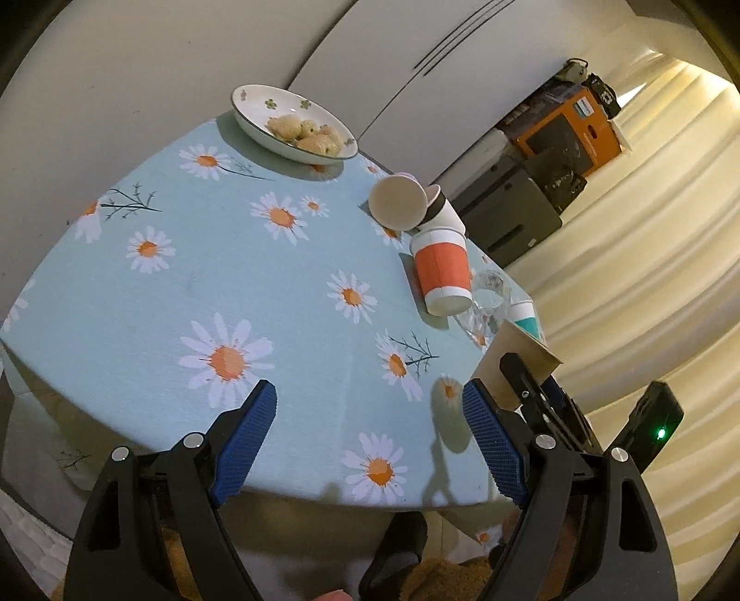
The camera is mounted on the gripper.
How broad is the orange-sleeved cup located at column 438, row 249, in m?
It's about 0.061 meters across.
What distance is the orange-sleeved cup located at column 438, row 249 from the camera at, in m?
The orange-sleeved cup located at column 438, row 249 sits about 0.323 meters away.
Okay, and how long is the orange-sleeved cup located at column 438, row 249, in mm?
around 107 millimeters
